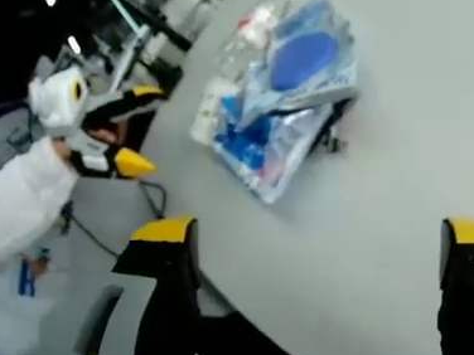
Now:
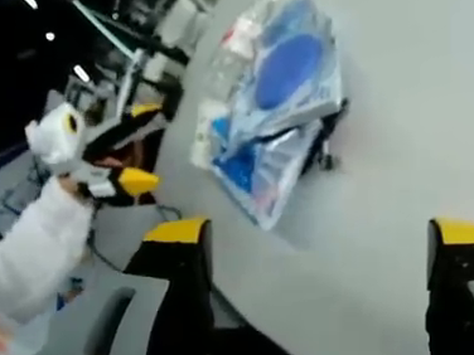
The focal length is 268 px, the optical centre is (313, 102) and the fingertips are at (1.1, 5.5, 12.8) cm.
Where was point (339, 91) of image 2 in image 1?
[355, 81]
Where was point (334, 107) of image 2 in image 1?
[351, 93]
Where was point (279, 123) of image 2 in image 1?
[296, 101]
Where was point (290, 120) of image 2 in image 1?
[306, 100]
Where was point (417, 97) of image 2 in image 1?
[422, 98]
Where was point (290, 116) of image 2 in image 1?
[307, 96]
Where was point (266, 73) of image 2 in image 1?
[280, 61]
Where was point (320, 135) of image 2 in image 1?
[329, 120]
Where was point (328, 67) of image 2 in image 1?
[345, 60]
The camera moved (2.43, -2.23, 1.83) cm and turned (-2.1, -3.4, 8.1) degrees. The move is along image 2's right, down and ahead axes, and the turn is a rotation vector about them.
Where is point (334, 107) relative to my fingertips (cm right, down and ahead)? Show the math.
Same point in image 1: (351, 93)
Lens distortion: small
With the camera's turn undone = (351, 93) rotated by (2.1, 3.4, -8.1) degrees = (365, 77)
Disparity in x = 365 - 334 = 31 px
Pixels from centre = 365 - 313 = 52 px
Depth = (focal length × move right - pixels from centre × move ahead) / disparity = (268 × 2.43 - 52 × 1.83) / 31 = (651.24 - 95.16) / 31 = 556.08 / 31 = 17.9 cm
Right of the camera = (x - centre x) × depth / focal length = (334 - 313) × 17.9 / 268 = 1.4 cm
Down from the camera = (y - centre y) × depth / focal length = (107 - 102) × 17.9 / 268 = 0.3 cm
Offset = (right, down, depth) - fingertips = (1.4, 0.3, 17.9) - (1.1, 5.5, 12.8) = (0.3, -5.2, 5.1) cm
Between the fingers? no
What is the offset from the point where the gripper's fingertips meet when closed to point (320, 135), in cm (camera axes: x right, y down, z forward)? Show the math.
Same point in image 1: (329, 120)
Lens distortion: small
With the camera's turn undone = (329, 120) rotated by (2.1, 3.4, -8.1) degrees = (347, 107)
Disparity in y = 107 - 135 = -28 px
Pixels from centre = 107 - 102 = 5 px
Depth = (focal length × move down - pixels from centre × move ahead) / disparity = (268 × (-2.23) - 5 × 1.83) / (-28) = (-597.64 - 9.15) / (-28) = -606.79 / (-28) = 21.7 cm
Right of the camera = (x - centre x) × depth / focal length = (320 - 313) × 21.7 / 268 = 0.6 cm
Down from the camera = (y - centre y) × depth / focal length = (135 - 102) × 21.7 / 268 = 2.7 cm
Offset = (right, down, depth) - fingertips = (0.6, 2.7, 21.7) - (1.1, 5.5, 12.8) = (-0.5, -2.8, 8.9) cm
Between the fingers? no
